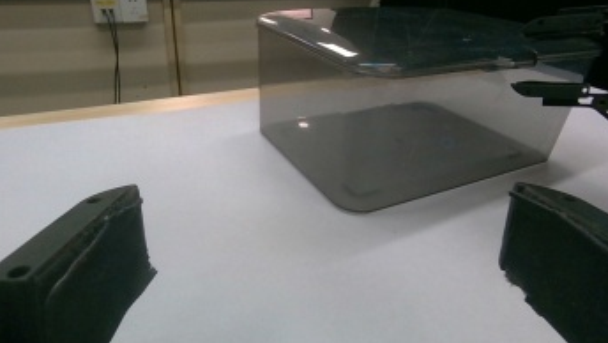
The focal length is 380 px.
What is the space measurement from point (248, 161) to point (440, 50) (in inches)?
6.35

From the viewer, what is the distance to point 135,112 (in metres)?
0.438

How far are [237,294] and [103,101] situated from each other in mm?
1386

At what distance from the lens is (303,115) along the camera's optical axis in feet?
0.907

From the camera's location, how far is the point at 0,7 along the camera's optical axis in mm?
1085

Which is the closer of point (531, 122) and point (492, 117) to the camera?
point (492, 117)

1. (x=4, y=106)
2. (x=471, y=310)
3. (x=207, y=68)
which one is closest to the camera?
(x=471, y=310)

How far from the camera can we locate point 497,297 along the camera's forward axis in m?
0.202

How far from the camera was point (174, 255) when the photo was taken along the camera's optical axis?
0.208 m

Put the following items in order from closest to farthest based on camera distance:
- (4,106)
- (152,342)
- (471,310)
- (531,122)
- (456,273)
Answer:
(152,342)
(471,310)
(456,273)
(531,122)
(4,106)

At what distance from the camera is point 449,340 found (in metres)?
0.177

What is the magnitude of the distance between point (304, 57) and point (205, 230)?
130 millimetres

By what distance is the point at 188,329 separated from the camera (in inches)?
6.64

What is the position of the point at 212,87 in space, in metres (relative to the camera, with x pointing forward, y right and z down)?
(1.575, -0.380, -0.349)

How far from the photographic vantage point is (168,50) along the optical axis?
1396mm

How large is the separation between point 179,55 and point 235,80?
0.860 ft

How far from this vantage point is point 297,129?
11.35 inches

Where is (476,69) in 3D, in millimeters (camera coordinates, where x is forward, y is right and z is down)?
(232, 102, -60)

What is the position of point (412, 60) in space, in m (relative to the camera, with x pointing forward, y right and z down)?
(0.209, 0.058, -0.059)

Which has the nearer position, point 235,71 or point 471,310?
point 471,310

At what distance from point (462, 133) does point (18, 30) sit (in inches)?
54.41

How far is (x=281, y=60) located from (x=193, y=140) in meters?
0.109
